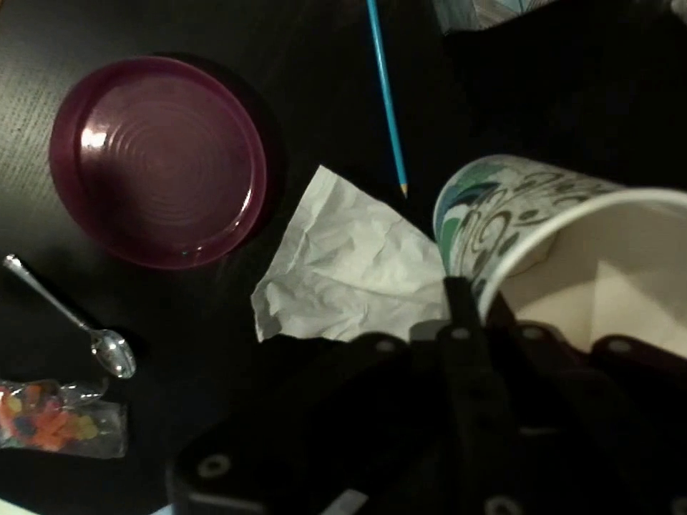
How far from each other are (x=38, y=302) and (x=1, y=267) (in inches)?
1.85

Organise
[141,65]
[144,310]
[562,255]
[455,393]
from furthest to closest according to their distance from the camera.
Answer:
[144,310] → [141,65] → [562,255] → [455,393]

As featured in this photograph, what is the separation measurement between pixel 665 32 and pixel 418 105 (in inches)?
8.65

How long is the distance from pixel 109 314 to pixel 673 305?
19.89 inches

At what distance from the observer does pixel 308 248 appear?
0.494m

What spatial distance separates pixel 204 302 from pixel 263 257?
3.10 inches

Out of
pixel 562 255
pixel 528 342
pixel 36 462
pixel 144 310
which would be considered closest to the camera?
pixel 528 342

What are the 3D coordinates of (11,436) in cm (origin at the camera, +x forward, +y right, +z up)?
(59.0, -36.1, -19.5)

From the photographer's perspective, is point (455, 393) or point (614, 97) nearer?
point (455, 393)

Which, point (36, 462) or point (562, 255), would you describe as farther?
point (36, 462)

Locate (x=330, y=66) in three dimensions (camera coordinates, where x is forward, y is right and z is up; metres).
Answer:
(0.456, -0.011, 0.165)

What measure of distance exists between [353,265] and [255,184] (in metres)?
0.119

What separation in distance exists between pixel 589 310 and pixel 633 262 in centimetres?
3.0

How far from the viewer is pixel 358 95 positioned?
1.518 ft

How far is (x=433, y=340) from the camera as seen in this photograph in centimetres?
13.4

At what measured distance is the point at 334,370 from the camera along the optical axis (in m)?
0.112

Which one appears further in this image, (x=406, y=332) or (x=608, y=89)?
(x=406, y=332)

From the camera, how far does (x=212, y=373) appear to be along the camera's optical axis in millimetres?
562

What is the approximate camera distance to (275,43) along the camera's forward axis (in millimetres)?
451

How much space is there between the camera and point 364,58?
45.3 cm

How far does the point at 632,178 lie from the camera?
1.592 feet

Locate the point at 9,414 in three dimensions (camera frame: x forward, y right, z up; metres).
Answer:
(0.582, -0.357, -0.169)

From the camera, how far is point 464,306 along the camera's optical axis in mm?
144
